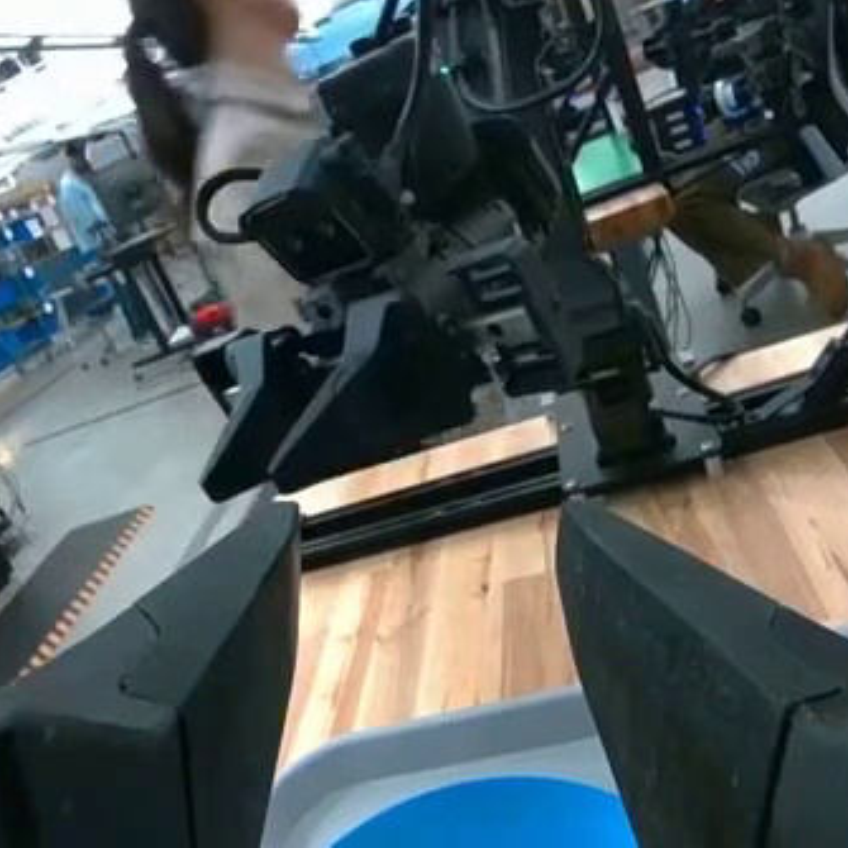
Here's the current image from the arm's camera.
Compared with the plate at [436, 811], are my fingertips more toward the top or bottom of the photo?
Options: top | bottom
top
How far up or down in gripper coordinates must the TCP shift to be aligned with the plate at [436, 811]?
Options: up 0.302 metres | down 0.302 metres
down 0.302 metres
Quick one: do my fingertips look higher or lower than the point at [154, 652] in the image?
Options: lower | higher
higher
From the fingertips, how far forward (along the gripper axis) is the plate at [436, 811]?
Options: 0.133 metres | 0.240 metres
0.240 metres
